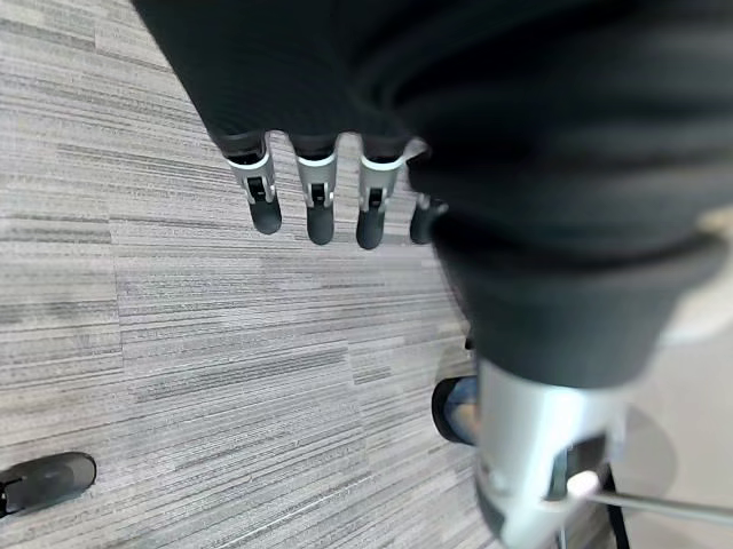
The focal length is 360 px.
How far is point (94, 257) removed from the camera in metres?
0.53

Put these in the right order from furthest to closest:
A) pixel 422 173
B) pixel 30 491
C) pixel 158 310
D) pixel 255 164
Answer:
pixel 158 310
pixel 30 491
pixel 255 164
pixel 422 173

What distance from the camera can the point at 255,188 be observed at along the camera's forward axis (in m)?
0.16

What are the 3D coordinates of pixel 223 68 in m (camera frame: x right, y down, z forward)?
(-0.030, -0.046, 0.072)

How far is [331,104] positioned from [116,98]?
71.8cm

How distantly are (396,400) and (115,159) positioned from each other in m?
0.70

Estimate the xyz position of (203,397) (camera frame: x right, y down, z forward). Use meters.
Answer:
(-0.277, 0.165, 0.578)

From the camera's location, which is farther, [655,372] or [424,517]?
[655,372]

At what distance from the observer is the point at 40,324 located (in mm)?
474

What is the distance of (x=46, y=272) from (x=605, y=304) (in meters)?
0.65

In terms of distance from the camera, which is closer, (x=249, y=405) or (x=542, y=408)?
(x=542, y=408)

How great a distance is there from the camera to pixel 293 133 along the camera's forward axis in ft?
0.29

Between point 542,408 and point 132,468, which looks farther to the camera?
point 132,468

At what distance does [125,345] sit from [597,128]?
24.89 inches

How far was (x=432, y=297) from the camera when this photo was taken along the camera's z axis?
958 millimetres

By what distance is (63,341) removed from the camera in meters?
0.48

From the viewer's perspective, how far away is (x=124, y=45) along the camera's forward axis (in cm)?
61.2

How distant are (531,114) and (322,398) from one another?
2.320 ft

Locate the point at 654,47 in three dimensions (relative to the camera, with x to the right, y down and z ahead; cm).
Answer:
(3.0, -2.6, 3.8)

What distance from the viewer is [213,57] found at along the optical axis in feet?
0.23

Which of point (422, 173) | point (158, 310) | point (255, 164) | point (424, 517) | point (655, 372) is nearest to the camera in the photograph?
point (422, 173)

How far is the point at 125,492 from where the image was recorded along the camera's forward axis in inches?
19.35

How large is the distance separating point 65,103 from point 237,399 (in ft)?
1.75
